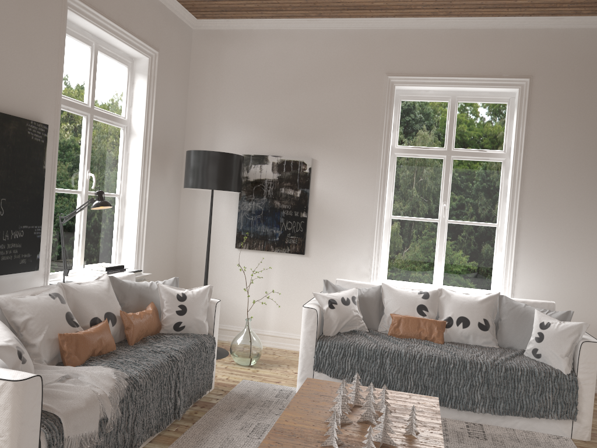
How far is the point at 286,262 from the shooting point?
4.91m

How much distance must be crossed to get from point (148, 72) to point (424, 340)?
3.14m

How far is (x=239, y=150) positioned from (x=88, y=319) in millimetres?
2500

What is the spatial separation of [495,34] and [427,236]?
1.86 meters

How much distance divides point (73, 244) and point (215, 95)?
2.02 meters

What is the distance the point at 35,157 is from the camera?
3.12 m

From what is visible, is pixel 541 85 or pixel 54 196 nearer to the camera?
pixel 54 196

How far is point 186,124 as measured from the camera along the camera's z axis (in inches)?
202

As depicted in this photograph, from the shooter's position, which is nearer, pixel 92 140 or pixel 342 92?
pixel 92 140

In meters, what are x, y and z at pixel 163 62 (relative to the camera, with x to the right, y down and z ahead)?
(-1.20, -1.44, 4.60)

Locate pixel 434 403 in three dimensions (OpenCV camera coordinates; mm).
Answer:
(756, 1000, 2885)

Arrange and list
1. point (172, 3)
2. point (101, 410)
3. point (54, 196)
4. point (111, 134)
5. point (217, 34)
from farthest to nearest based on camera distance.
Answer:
1. point (217, 34)
2. point (172, 3)
3. point (111, 134)
4. point (54, 196)
5. point (101, 410)

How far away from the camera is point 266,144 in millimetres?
4945

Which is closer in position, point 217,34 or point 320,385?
point 320,385

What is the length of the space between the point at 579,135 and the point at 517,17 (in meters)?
1.12

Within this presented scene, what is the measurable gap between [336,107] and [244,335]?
222 centimetres

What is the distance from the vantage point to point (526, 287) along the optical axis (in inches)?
174

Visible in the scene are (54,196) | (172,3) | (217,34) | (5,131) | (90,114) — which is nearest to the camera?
(5,131)

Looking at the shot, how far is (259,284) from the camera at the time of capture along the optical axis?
16.3ft

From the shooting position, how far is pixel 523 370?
3360mm

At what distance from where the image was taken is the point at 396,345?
3639 millimetres

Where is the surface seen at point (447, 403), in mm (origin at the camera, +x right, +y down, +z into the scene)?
(986, 1190, 3421)

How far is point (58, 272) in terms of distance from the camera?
3.75m
